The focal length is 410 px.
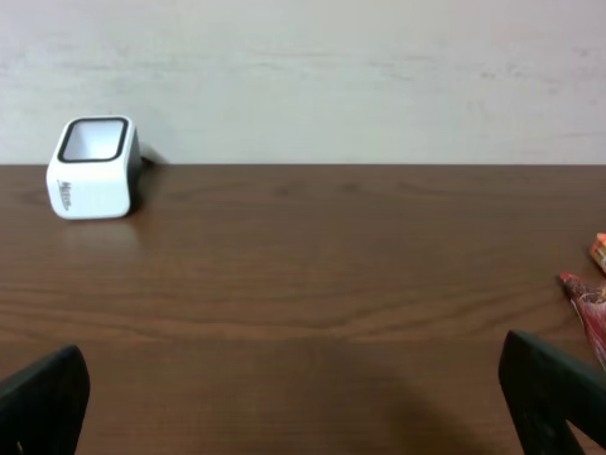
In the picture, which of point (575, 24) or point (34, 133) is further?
point (34, 133)

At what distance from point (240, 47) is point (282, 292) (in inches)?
13.39

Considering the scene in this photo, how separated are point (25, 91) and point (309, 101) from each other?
0.395 metres

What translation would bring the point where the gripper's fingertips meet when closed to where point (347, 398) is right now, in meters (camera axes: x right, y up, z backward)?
(0.035, -0.083, -0.187)

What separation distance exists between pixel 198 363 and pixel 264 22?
421mm

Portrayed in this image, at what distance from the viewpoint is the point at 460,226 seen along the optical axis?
0.481 m

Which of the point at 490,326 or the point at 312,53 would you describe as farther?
the point at 312,53

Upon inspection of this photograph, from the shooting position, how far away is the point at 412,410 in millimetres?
277

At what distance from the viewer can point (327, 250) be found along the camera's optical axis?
16.90 inches

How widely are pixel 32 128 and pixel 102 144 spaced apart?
193mm

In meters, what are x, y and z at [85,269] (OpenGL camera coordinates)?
(-0.212, -0.041, -0.388)

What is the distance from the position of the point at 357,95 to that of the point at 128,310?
0.407 meters

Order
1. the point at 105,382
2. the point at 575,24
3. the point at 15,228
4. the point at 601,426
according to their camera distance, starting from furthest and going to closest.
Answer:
the point at 575,24 > the point at 15,228 > the point at 105,382 > the point at 601,426

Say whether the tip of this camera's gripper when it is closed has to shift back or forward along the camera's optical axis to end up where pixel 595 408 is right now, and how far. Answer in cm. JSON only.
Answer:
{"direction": "back", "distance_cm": 2.4}

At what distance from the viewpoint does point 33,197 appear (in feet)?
1.680

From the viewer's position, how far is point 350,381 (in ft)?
0.964

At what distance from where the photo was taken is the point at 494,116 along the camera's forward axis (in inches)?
23.35

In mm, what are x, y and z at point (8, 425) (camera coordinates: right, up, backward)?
(-49, -33, -65)

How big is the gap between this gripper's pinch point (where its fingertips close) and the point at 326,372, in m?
0.218

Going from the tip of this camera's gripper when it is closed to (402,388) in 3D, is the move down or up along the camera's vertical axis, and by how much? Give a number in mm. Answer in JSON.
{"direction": "down", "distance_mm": 79}

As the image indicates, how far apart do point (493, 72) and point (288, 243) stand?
1.222 feet

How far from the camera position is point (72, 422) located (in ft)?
0.279

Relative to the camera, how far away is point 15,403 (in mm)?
67

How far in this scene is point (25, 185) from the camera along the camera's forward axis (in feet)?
1.770

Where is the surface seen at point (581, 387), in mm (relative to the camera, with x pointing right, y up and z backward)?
(49, -28, -74)

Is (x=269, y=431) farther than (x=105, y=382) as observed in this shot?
No

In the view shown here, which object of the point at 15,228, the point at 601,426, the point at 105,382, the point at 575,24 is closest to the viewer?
the point at 601,426
